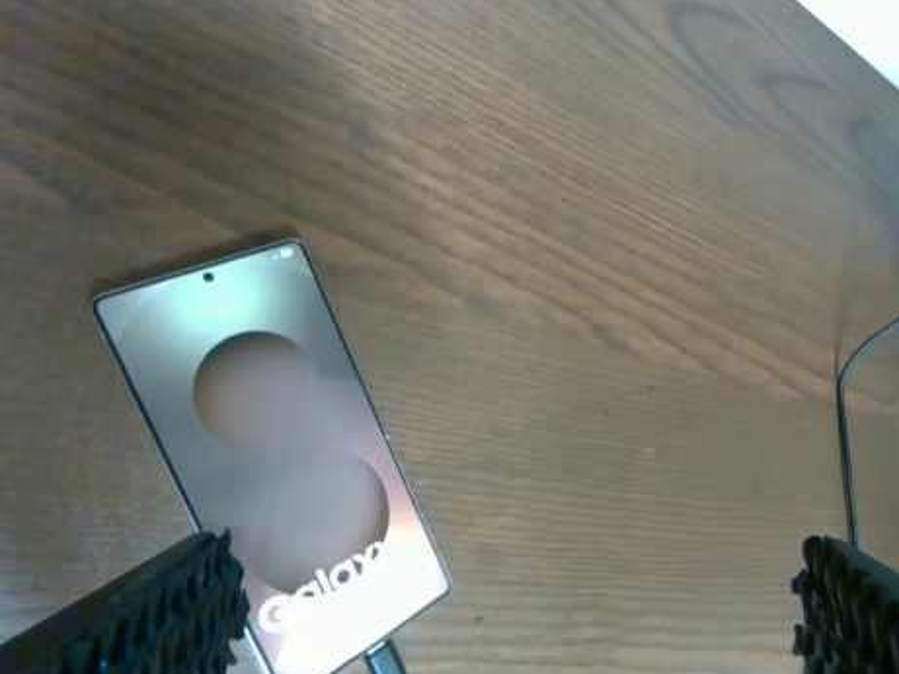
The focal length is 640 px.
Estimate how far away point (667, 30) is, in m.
0.437
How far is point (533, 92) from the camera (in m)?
0.354
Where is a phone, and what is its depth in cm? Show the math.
Pixel: (225, 339)
Edge pixels: (193, 267), (364, 652)
Apparent span = √((364 - 193)² + (652 - 267)²) = 421 px
Real span ≈ 16.1 cm
Depth = focal length · real span / apparent span = 640 · 16.1 / 421 = 24.5 cm
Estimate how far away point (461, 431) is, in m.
0.299
